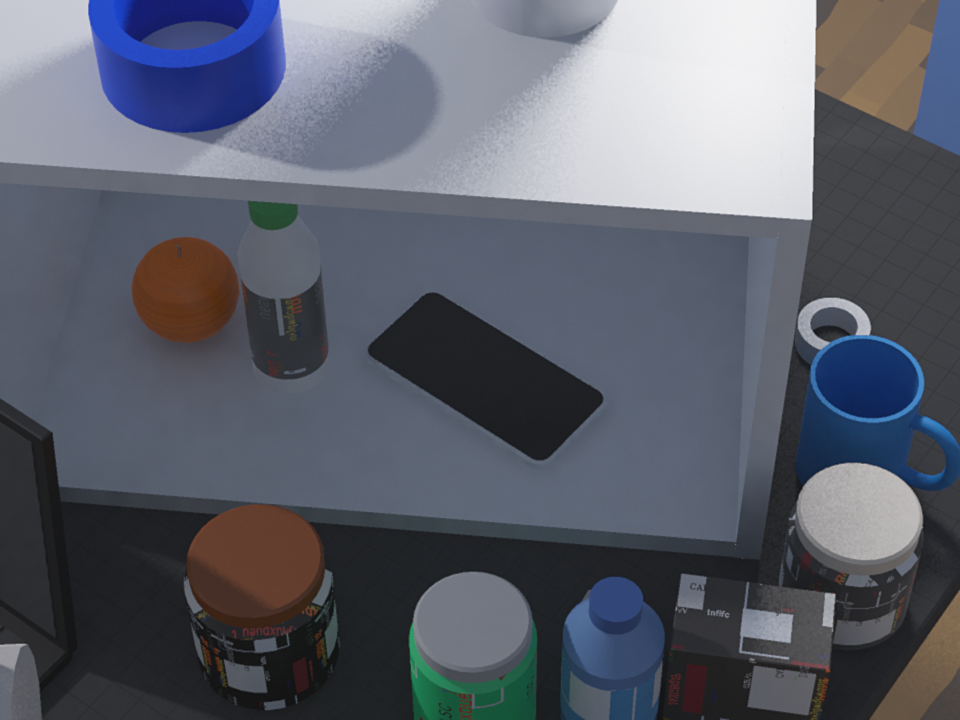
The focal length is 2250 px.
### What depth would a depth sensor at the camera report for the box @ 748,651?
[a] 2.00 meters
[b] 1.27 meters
b

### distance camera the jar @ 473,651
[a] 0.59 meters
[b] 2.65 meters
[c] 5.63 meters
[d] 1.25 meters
d

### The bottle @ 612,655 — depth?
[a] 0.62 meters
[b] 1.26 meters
b

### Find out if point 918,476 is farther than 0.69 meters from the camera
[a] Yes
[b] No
a

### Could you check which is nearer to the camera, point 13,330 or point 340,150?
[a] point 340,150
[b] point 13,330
a

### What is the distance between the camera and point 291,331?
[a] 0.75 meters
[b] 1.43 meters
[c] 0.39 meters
b

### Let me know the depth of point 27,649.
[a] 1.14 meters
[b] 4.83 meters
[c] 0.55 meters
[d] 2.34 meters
a

